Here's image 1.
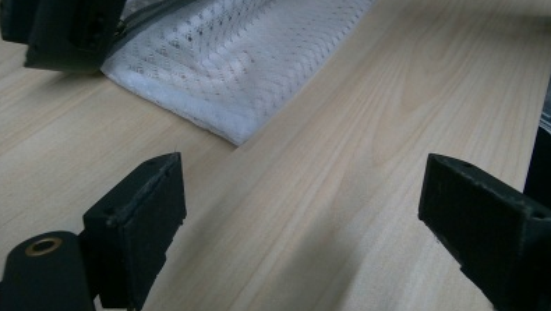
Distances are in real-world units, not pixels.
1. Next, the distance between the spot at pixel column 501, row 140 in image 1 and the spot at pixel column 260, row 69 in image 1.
13.8 centimeters
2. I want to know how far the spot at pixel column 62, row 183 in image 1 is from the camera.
11.6 centimeters
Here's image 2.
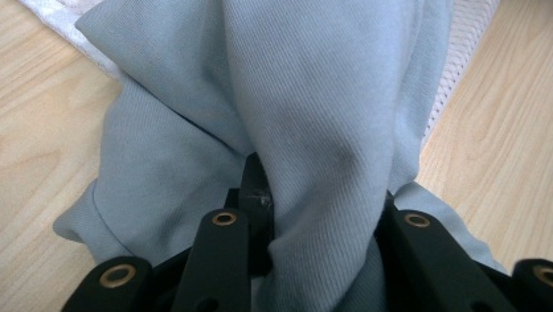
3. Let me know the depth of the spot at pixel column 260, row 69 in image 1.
16.0 centimeters
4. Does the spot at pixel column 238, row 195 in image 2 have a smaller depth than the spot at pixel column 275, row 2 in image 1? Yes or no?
yes
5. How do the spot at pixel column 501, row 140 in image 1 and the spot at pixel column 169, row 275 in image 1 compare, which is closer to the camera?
the spot at pixel column 169, row 275 in image 1
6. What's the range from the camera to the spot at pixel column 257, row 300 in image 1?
10.8 centimeters
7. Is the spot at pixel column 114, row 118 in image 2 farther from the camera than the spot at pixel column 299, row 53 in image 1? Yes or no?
no
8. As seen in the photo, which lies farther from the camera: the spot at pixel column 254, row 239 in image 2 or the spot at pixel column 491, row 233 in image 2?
the spot at pixel column 491, row 233 in image 2
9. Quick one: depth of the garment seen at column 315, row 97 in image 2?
7.3 centimeters
